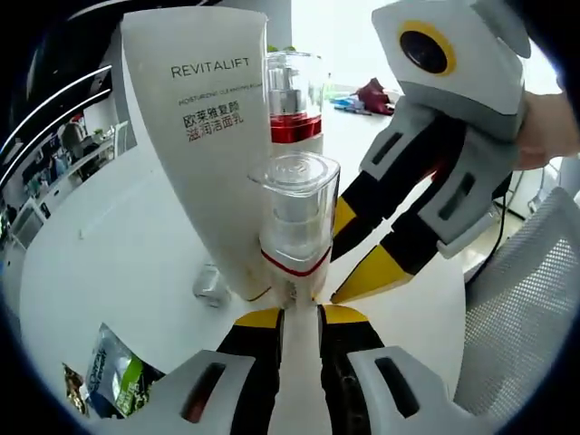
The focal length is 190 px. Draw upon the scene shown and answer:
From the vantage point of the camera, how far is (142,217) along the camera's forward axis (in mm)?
239

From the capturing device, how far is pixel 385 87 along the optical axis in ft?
5.198

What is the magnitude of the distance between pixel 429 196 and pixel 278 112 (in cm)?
8.6

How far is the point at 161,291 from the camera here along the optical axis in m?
0.149

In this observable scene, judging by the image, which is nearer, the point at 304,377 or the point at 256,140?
the point at 256,140

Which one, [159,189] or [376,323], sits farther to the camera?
[159,189]

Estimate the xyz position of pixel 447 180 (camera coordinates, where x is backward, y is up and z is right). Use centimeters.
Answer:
(-6.8, 1.7, 7.3)

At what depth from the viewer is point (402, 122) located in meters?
0.095

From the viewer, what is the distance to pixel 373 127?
0.590 metres

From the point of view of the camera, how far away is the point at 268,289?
12.8cm

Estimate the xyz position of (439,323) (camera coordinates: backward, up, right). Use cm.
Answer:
(-11.4, -9.7, 13.2)

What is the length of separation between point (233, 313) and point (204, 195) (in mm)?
117

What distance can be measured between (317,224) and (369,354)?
5.3 centimetres

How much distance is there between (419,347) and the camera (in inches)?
4.08

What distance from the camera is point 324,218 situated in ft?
0.226

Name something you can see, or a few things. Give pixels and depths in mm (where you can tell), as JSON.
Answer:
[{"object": "grey mesh chair", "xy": [526, 317]}, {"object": "small pump bottle", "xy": [294, 217], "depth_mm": 63}, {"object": "red band", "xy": [295, 130]}, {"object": "round white table", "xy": [118, 254]}, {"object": "tall white REVITALIFT tube", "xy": [204, 118], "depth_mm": 51}]

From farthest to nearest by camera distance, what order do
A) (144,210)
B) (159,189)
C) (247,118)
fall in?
(159,189) > (144,210) > (247,118)

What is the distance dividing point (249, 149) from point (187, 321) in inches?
5.94
